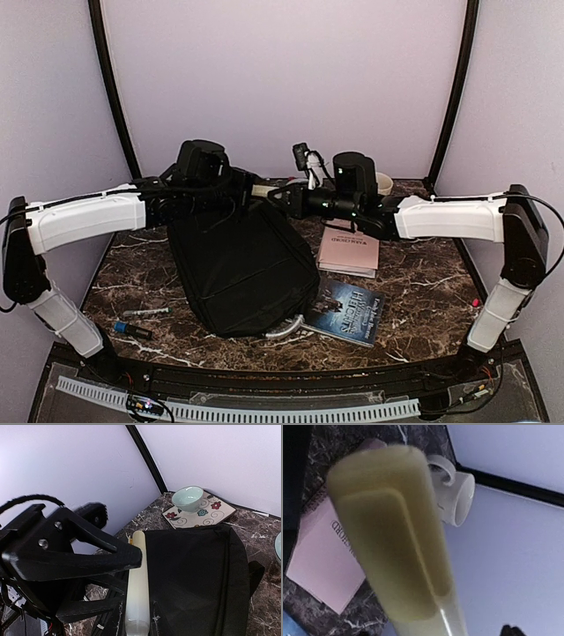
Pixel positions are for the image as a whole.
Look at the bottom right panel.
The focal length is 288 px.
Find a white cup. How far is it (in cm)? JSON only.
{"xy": [453, 497], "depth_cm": 44.6}
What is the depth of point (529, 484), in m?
0.818
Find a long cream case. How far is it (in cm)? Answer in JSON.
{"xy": [402, 555], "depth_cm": 6.1}
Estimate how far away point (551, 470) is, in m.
0.709
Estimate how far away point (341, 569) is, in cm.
37.5
